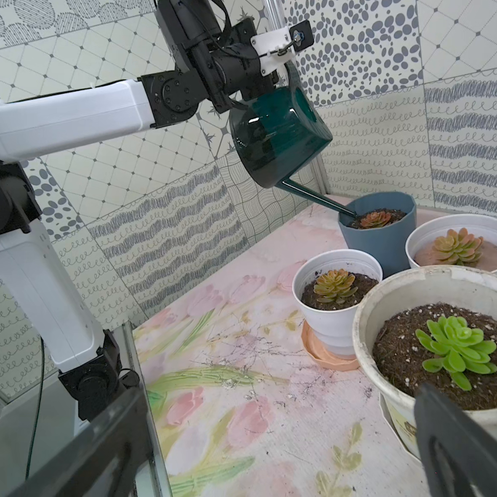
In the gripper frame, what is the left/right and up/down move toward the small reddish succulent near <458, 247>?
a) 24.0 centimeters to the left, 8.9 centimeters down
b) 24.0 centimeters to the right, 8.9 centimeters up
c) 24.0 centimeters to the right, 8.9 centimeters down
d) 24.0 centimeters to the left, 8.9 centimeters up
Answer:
c
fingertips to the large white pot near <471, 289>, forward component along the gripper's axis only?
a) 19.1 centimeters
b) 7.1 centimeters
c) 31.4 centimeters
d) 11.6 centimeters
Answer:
a
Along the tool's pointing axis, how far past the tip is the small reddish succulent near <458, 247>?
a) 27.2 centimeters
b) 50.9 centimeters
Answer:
a
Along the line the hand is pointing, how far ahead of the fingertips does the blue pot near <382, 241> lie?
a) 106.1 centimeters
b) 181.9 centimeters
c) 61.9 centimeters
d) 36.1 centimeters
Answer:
d
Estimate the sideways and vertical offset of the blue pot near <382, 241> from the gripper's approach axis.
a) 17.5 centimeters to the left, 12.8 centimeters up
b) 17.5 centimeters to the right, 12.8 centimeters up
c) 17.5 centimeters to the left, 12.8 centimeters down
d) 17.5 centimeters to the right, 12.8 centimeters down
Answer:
d
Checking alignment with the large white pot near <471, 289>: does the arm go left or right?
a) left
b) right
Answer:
b
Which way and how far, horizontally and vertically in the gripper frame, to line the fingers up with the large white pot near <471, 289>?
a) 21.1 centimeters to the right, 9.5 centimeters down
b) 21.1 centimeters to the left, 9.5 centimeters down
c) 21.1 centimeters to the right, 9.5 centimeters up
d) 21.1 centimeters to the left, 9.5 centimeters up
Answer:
a
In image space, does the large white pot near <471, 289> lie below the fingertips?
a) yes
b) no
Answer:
b
